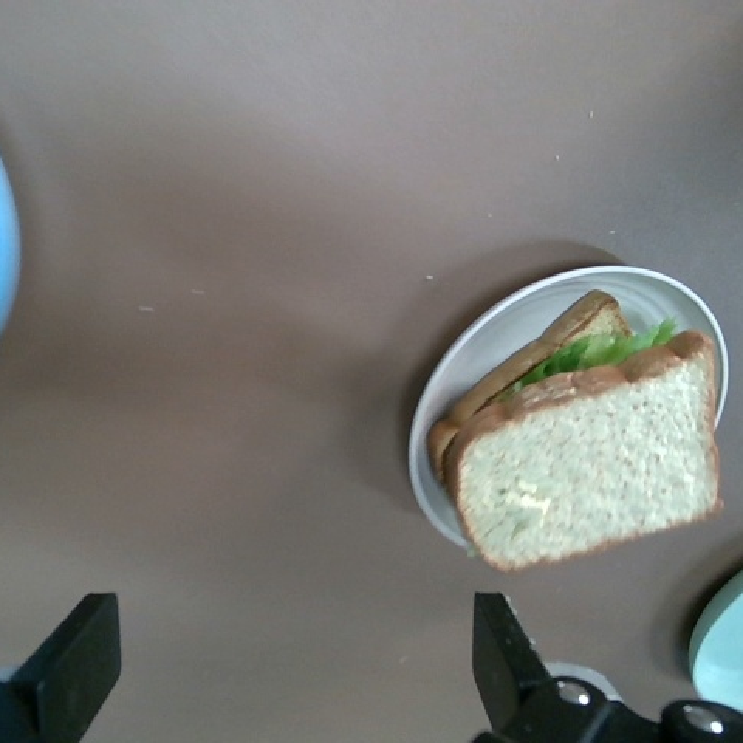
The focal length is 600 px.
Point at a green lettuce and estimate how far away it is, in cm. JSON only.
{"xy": [590, 352], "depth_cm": 33.2}
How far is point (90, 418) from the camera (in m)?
0.323
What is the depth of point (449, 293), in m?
0.329
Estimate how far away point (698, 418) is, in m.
0.305
